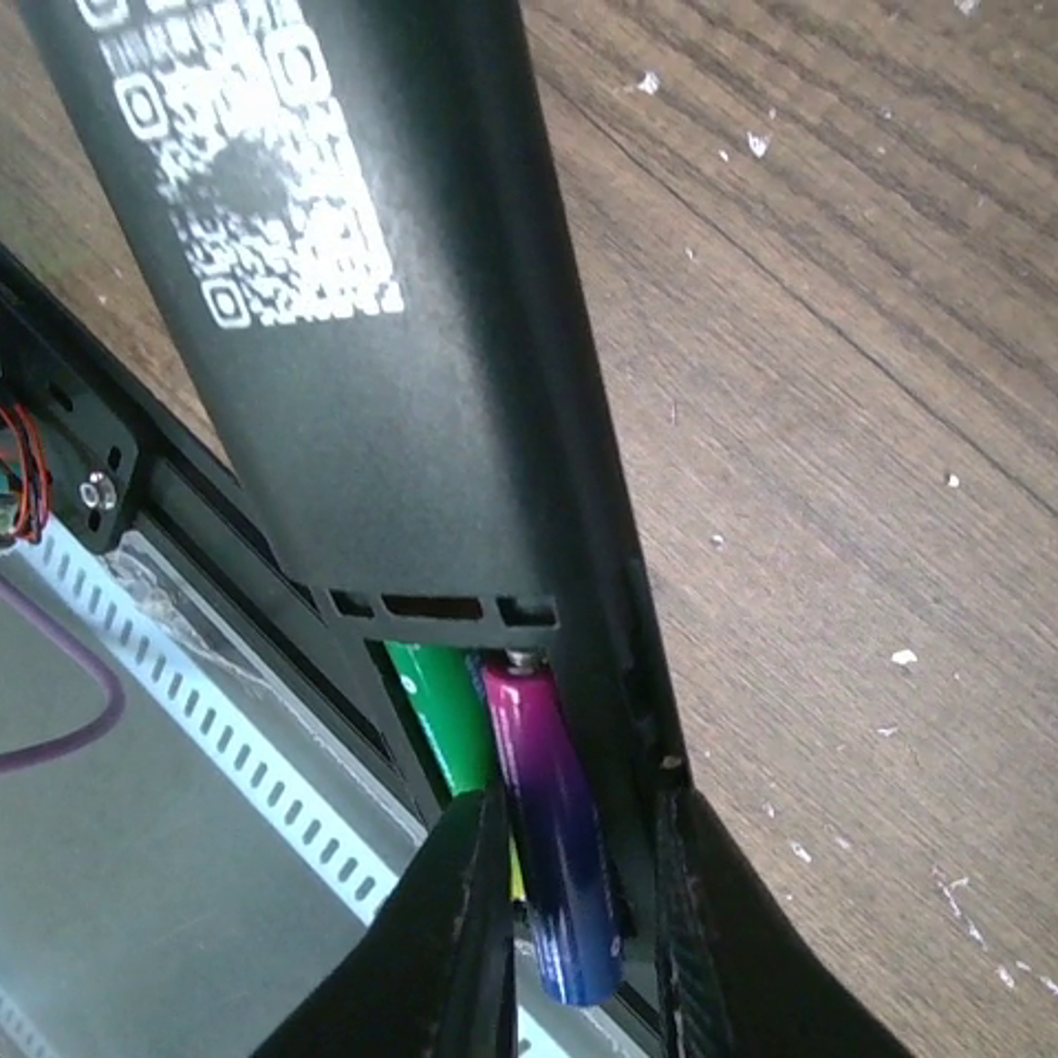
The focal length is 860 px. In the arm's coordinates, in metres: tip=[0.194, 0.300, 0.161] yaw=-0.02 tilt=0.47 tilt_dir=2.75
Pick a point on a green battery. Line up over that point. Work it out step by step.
Green battery: pixel (437, 682)
Spot straight below the gripper: (620, 839)
Gap right in the image ≈ -0.015 m
Gap up in the image ≈ 0.021 m
Image right, in the arm's axes = (cos(yaw), sin(yaw)) = (cos(-0.02), sin(-0.02)) = (1.000, -0.020)
Image up, in the arm's axes = (-sin(yaw), cos(yaw)) = (0.020, 1.000)
Move = gap right × image right + gap up × image up = -0.015 × (1.000, -0.020) + 0.021 × (0.020, 1.000) = (-0.015, 0.021) m
Target = tip + move = (0.194, 0.300) + (-0.015, 0.021) = (0.179, 0.321) m
Length of the move = √((-0.015)² + 0.021²) = 0.026 m
Lined up to begin with (within 0.02 m)? 0.026 ≥ 0.02, so no
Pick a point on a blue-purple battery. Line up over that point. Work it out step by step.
Blue-purple battery: pixel (549, 787)
Spot straight below the gripper: (620, 839)
Gap right in the image ≈ -0.004 m
Gap up in the image ≈ 0.010 m
Image right, in the arm's axes = (cos(yaw), sin(yaw)) = (cos(-0.02), sin(-0.02)) = (1.000, -0.020)
Image up, in the arm's axes = (-sin(yaw), cos(yaw)) = (0.020, 1.000)
Move = gap right × image right + gap up × image up = -0.004 × (1.000, -0.020) + 0.010 × (0.020, 1.000) = (-0.004, 0.010) m
Target = tip + move = (0.194, 0.300) + (-0.004, 0.010) = (0.190, 0.310) m
Length of the move = √((-0.004)² + 0.010²) = 0.011 m
Lined up to begin with (within 0.02 m)? 0.011 < 0.02, so yes
